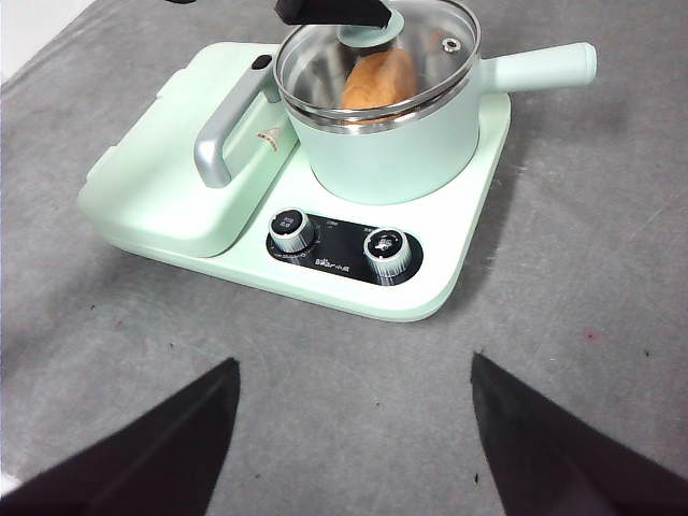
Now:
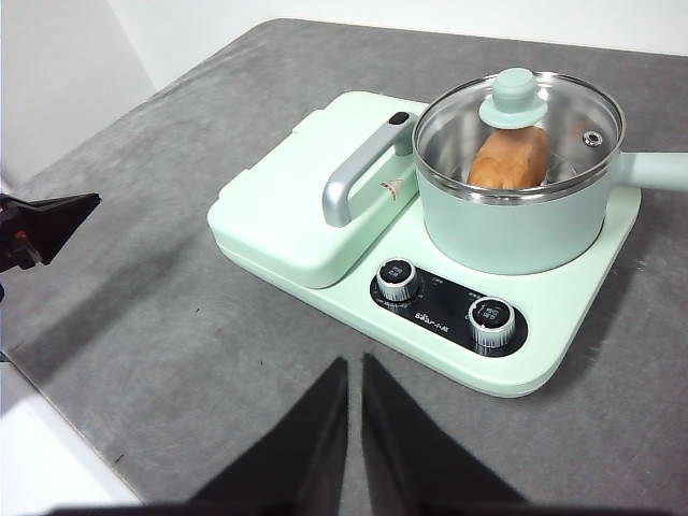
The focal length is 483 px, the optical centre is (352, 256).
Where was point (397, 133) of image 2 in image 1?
[262, 78]
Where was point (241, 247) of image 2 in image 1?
[121, 230]
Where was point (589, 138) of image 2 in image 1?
[447, 45]
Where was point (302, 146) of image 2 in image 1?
[169, 111]
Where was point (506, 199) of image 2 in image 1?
[381, 123]
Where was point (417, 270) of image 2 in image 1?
[309, 216]
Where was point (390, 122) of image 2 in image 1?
[253, 67]
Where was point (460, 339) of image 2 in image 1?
[362, 275]
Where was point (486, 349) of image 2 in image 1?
[387, 279]
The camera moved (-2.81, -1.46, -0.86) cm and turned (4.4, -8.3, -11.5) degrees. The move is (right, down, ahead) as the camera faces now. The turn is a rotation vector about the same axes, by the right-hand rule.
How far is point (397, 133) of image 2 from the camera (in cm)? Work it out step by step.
Match in image 1: (262, 78)
Lens distortion: small
Corrected for the turn = (262, 78) rotated by (-4.4, 8.3, 11.5) degrees = (366, 114)
Disparity in x = 366 - 397 = -31 px
Pixels from centre = 366 - 352 = 14 px
Depth = (focal length × move right - pixels from centre × move ahead) / disparity = (483 × (-2.81) - 14 × (-0.86)) / (-31) = (-1357.23 - (-12.04)) / (-31) = -1345.19 / (-31) = 43.4 cm
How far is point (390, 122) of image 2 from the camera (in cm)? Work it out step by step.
Match in image 1: (253, 67)
Lens distortion: small
Corrected for the turn = (253, 67) rotated by (-4.4, 8.3, 11.5) degrees = (360, 102)
Disparity in x = 360 - 390 = -30 px
Pixels from centre = 360 - 352 = 8 px
Depth = (focal length × move right - pixels from centre × move ahead) / disparity = (483 × (-2.81) - 8 × (-0.86)) / (-30) = (-1357.23 - (-6.88)) / (-30) = -1350.35 / (-30) = 45.0 cm
